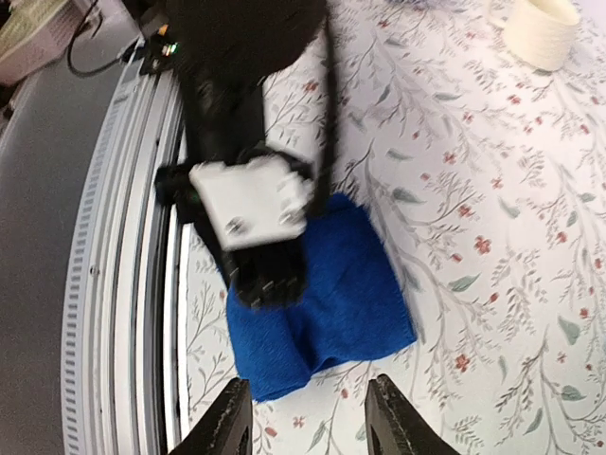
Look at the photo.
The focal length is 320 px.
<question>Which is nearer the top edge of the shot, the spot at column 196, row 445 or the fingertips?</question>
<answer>The fingertips.</answer>
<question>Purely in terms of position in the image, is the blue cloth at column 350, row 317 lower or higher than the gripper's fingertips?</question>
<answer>Higher.</answer>
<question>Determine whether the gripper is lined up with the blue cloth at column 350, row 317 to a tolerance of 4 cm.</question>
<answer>No.</answer>
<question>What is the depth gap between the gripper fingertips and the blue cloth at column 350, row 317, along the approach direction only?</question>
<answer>13.0 cm.</answer>
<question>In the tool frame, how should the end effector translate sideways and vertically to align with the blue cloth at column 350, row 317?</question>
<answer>3.6 cm right, 8.3 cm down.</answer>
